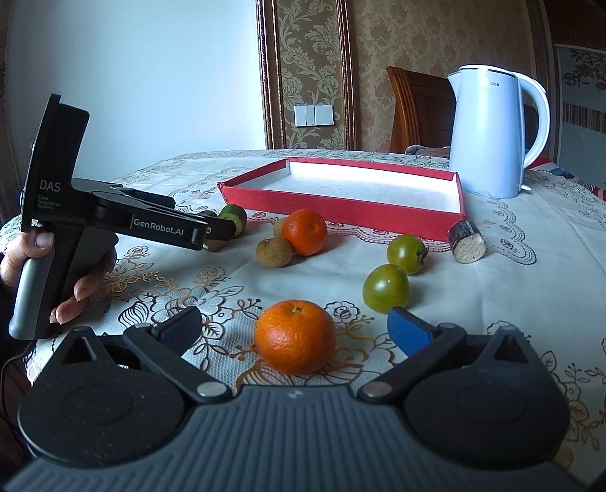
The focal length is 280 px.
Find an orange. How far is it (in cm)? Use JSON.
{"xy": [295, 336], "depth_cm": 12.8}
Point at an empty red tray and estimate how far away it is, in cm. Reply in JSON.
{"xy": [341, 206], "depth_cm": 31.3}
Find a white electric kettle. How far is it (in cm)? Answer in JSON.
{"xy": [492, 132], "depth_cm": 36.7}
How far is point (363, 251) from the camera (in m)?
0.269
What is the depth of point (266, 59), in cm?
95.5
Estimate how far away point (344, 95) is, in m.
1.125
